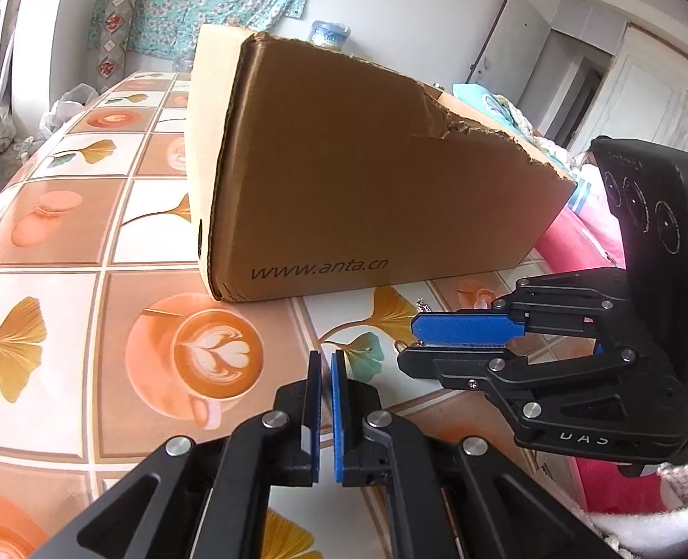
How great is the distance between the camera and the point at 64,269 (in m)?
0.11

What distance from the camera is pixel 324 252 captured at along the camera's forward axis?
14.0cm

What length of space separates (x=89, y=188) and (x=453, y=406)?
27.3cm

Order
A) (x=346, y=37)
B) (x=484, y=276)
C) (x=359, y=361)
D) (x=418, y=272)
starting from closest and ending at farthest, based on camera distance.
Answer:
(x=359, y=361)
(x=418, y=272)
(x=484, y=276)
(x=346, y=37)

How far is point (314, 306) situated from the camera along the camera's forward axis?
160 millimetres

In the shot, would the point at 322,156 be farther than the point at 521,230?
No

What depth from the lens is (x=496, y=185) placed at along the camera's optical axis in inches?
6.16

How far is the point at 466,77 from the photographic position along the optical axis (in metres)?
2.15

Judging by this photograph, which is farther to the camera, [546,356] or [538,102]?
[538,102]

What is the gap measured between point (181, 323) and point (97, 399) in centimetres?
5.3

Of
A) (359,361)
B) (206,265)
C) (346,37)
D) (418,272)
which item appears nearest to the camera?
(206,265)

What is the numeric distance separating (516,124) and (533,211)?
95.6 centimetres

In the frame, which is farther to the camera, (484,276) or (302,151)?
(484,276)

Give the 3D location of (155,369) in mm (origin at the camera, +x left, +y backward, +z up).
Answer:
(76, -103, -36)

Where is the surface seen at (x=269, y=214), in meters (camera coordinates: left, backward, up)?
(0.027, -0.109, 0.024)

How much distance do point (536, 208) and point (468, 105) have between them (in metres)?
0.19

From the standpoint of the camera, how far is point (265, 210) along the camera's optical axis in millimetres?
107

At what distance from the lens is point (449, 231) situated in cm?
17.2

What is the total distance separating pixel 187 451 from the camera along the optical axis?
2.50 inches

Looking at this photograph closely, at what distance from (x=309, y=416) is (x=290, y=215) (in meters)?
0.07

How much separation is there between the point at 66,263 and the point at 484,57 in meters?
3.13

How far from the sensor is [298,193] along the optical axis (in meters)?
0.11

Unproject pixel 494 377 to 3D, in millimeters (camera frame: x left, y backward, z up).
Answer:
(-61, -108, -39)
